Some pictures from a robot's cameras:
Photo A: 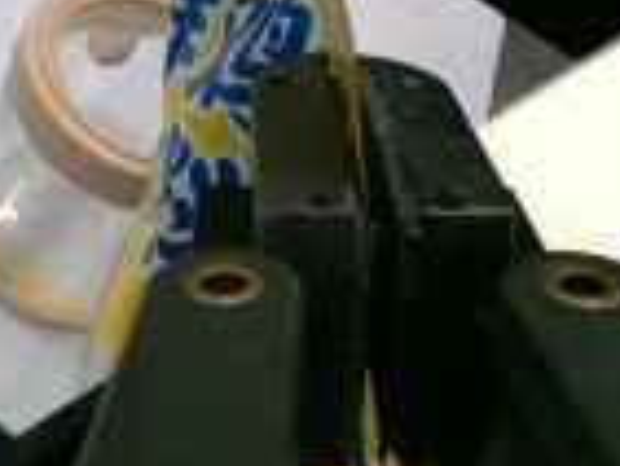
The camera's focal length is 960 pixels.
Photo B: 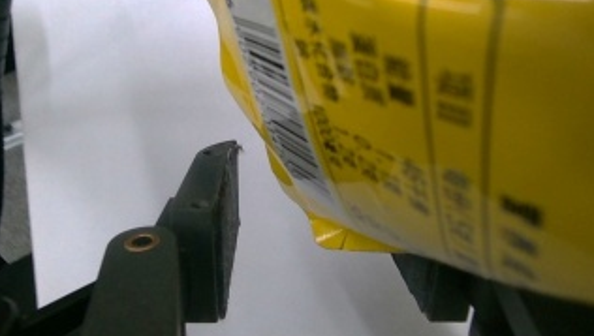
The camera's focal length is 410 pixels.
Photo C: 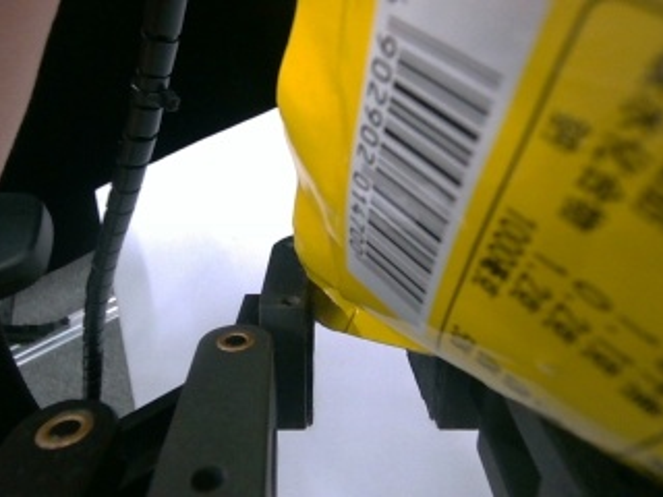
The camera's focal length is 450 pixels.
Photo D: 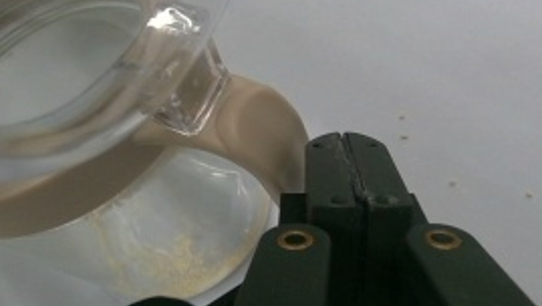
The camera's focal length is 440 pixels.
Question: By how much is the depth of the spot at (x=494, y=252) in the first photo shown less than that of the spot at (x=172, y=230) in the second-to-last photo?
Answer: 10.4 inches

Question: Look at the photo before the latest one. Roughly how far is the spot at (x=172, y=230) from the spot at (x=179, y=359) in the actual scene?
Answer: About 4.7 inches

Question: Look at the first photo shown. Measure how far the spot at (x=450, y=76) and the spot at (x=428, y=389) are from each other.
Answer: About 16.9 inches

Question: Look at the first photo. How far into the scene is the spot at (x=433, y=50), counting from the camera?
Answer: About 19.8 inches

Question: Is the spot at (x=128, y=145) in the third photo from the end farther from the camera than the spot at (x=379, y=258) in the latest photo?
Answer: Yes

